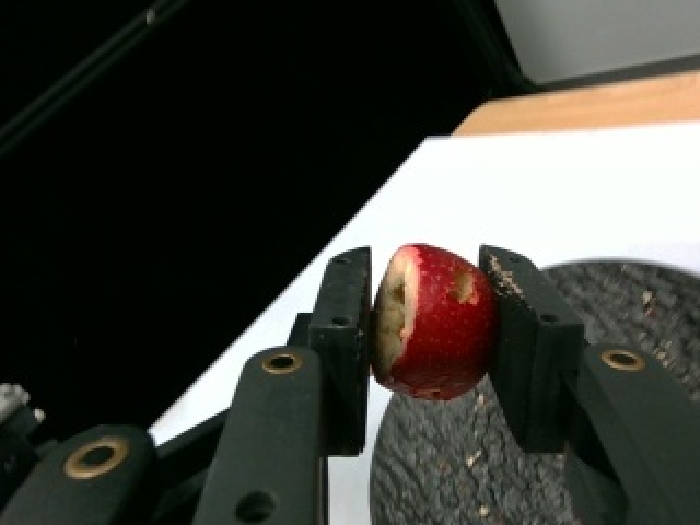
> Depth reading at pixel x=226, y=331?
1199 millimetres
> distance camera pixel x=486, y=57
1372 millimetres
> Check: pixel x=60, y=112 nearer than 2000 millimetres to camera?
yes
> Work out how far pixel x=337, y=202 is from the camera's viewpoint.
1260 millimetres
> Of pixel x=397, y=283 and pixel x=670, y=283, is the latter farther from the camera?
yes
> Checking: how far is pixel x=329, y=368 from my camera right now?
73 millimetres
